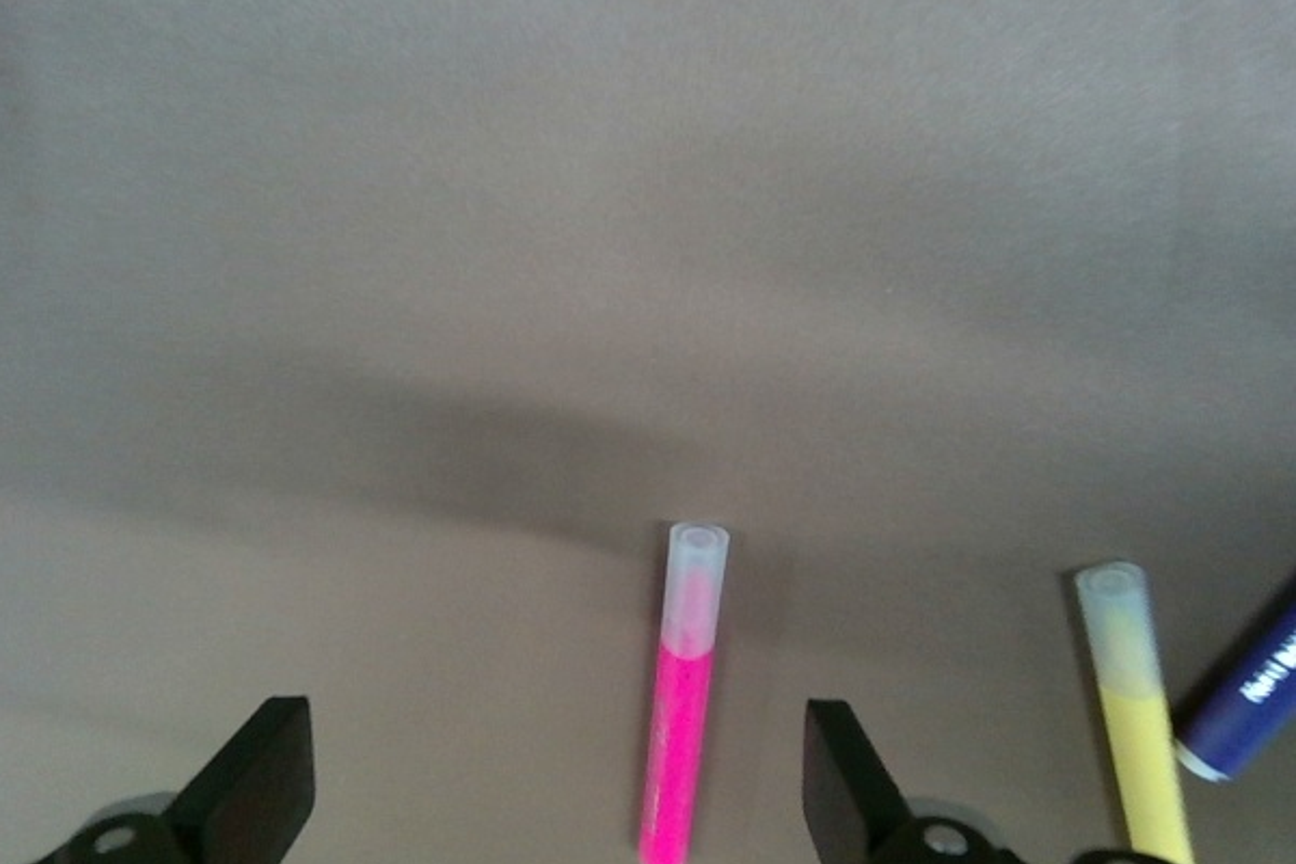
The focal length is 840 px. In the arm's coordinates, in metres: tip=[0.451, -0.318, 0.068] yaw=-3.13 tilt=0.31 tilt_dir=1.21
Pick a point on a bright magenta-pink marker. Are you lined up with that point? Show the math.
Bright magenta-pink marker: pixel (698, 547)
Going straight down, the gripper lands at: (600, 578)
Gap right in the image ≈ 0.026 m
Gap up in the image ≈ 0.013 m
Image right, in the arm's axes = (cos(yaw), sin(yaw)) = (cos(-3.13), sin(-3.13)) = (-1.000, -0.012)
Image up, in the arm's axes = (-sin(yaw), cos(yaw)) = (0.012, -1.000)
Move = gap right · image right + gap up · image up = 0.026 · (-1.000, -0.012) + 0.013 · (0.012, -1.000) = (-0.026, -0.013) m
Goal = tip + move = (0.451, -0.318) + (-0.026, -0.013) = (0.425, -0.331) m
Length of the move = √((-0.026)² + (-0.013)²) = 0.029 m
Lined up (within 0.02 m)? 0.029 ≥ 0.02, so no
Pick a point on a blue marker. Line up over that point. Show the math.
Blue marker: pixel (1245, 709)
Going straight down, the gripper lands at: (600, 578)
Gap right in the image ≈ 0.164 m
Gap up in the image ≈ -0.026 m
Image right, in the arm's axes = (cos(yaw), sin(yaw)) = (cos(-3.13), sin(-3.13)) = (-1.000, -0.012)
Image up, in the arm's axes = (-sin(yaw), cos(yaw)) = (0.012, -1.000)
Move = gap right · image right + gap up · image up = 0.164 · (-1.000, -0.012) + (-0.026) · (0.012, -1.000) = (-0.164, 0.024) m
Goal = tip + move = (0.451, -0.318) + (-0.164, 0.024) = (0.287, -0.294) m
Length of the move = √((-0.164)² + 0.024²) = 0.166 m
Lined up to begin with (within 0.02 m)? 0.166 ≥ 0.02, so no
